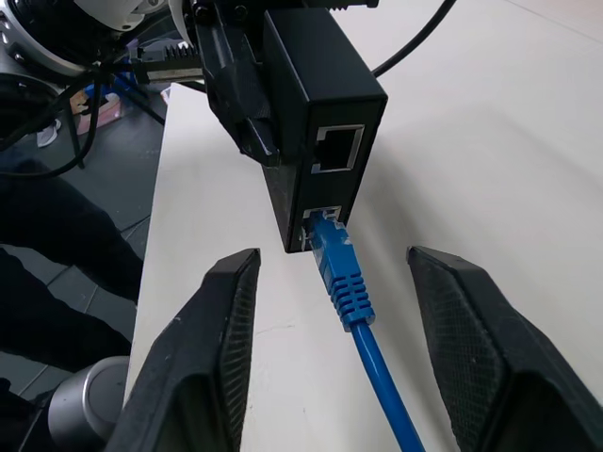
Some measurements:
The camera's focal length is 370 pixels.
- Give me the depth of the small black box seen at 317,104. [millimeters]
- Approx. 89 mm.
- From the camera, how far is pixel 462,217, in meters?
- Approx. 0.215 m.
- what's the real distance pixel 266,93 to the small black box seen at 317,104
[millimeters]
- Approx. 31 mm.
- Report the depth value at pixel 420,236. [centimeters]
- Approx. 21.4 cm.
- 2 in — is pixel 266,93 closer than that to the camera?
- No.
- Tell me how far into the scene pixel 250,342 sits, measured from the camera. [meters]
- Approx. 0.079 m.
